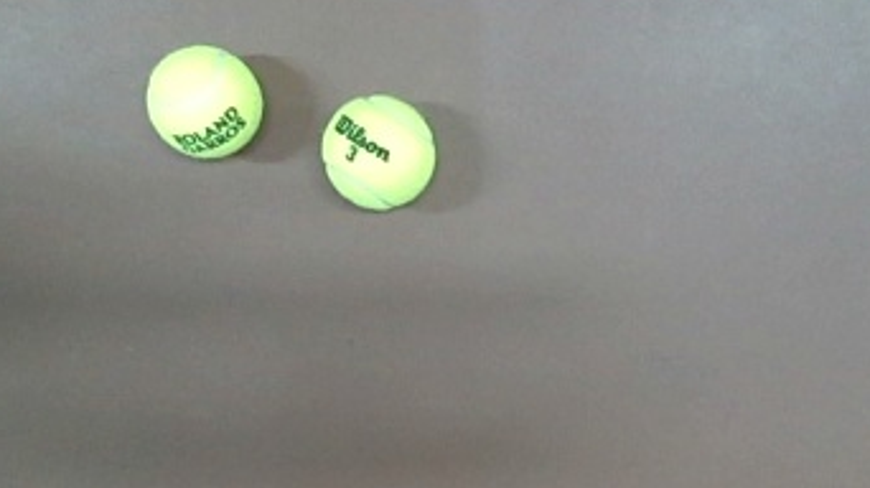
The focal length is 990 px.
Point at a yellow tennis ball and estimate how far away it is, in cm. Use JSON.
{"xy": [207, 102], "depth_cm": 58.5}
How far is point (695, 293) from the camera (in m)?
0.648
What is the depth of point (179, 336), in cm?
68.5
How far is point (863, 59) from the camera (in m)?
0.604
